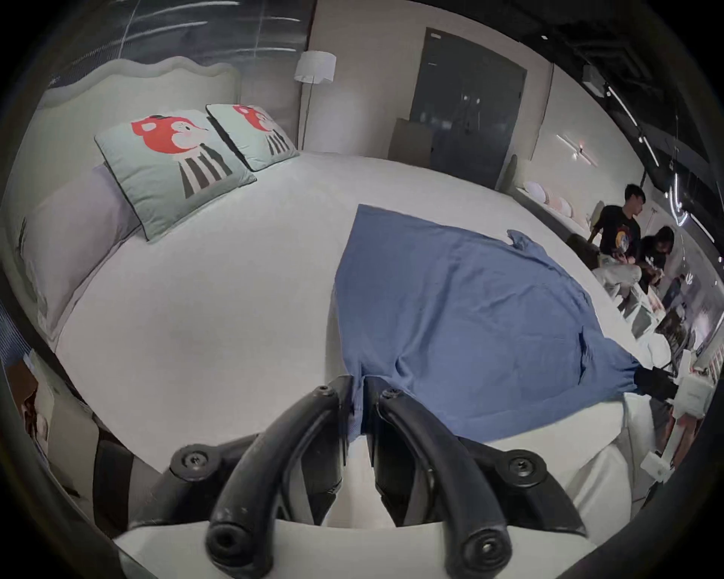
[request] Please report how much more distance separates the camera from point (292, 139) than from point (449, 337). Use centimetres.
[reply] 177.5
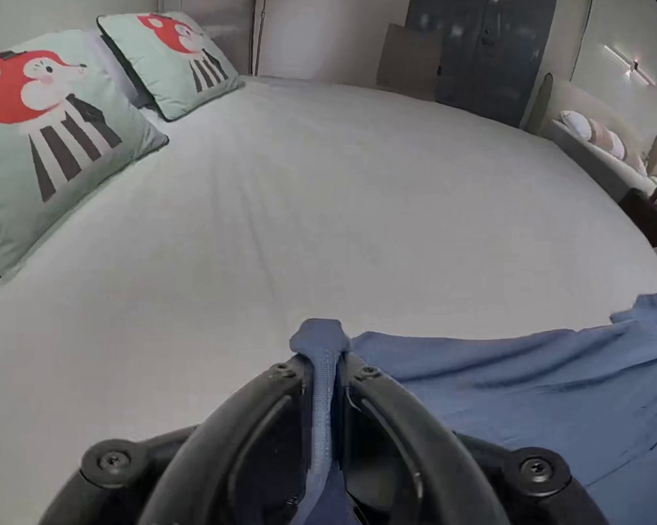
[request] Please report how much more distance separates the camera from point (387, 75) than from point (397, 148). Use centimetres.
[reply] 91.4
